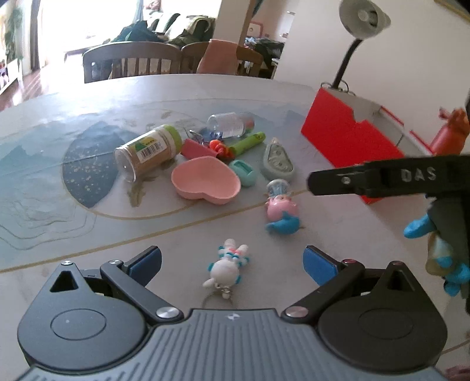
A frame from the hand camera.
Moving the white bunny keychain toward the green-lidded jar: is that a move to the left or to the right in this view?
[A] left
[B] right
A
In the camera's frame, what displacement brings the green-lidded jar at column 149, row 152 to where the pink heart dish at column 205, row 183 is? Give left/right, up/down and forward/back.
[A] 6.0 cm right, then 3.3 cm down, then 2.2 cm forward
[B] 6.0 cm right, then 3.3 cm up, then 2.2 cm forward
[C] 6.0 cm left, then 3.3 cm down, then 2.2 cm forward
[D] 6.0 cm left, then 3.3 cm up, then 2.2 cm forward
A
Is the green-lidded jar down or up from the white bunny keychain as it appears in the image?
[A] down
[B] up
B
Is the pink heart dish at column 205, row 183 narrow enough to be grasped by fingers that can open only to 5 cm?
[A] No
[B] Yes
A
